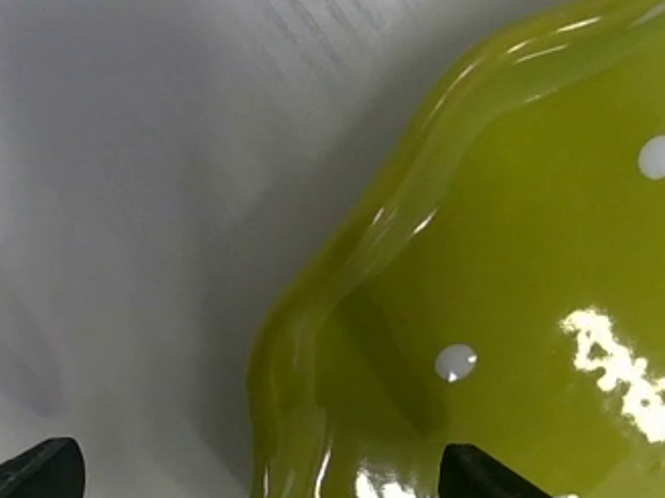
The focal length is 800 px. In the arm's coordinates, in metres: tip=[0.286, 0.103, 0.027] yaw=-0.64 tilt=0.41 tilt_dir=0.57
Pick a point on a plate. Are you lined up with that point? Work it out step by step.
Plate: at (637, 268)
Going straight down, the gripper lands at: (260, 457)
Offset right in the image ≈ 0.071 m
Offset up in the image ≈ 0.033 m
Image right, in the arm's axes = (cos(yaw), sin(yaw)) = (cos(-0.64), sin(-0.64)) = (0.802, -0.597)
Image up, in the arm's axes = (-sin(yaw), cos(yaw)) = (0.597, 0.802)
Move = offset right × image right + offset up × image up = 0.071 × (0.802, -0.597) + 0.033 × (0.597, 0.802) = (0.077, -0.016) m
Goal = tip + move = (0.286, 0.103) + (0.077, -0.016) = (0.363, 0.087) m
Length of the move = √(0.077² + (-0.016)²) = 0.079 m
Lined up (within 0.02 m)? 0.079 ≥ 0.02, so no
